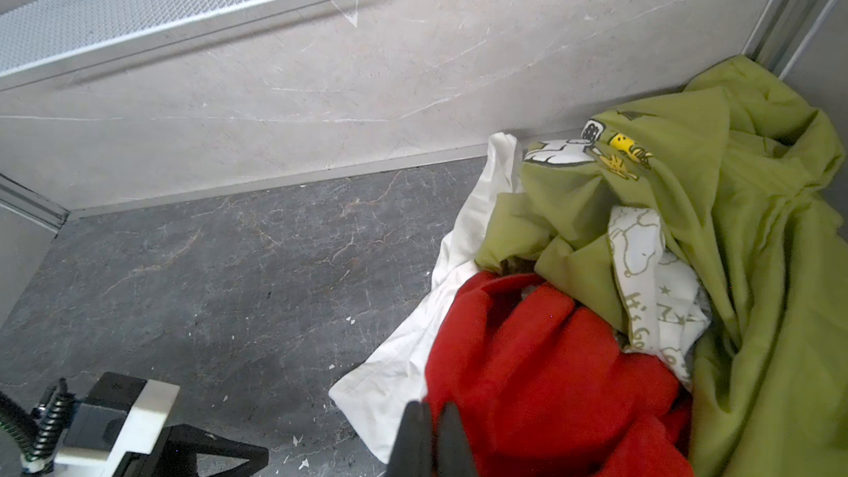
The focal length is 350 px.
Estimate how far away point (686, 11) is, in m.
0.379
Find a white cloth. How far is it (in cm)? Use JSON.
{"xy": [373, 393], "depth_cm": 37.2}
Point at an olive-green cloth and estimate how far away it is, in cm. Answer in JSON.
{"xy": [807, 404], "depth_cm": 21.5}
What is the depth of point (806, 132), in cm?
30.1
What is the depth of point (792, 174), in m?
0.277
